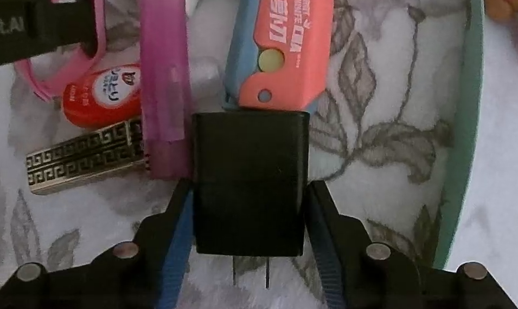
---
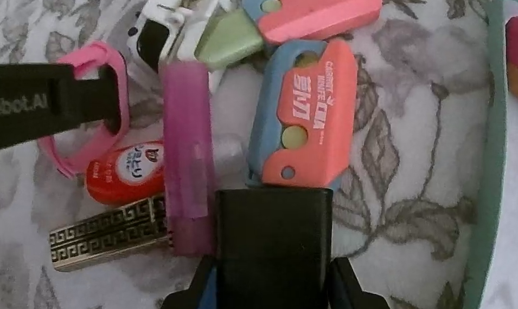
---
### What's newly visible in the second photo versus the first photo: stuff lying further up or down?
up

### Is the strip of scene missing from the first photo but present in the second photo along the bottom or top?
top

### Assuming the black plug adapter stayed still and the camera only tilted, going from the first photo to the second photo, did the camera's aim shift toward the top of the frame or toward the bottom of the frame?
toward the top of the frame

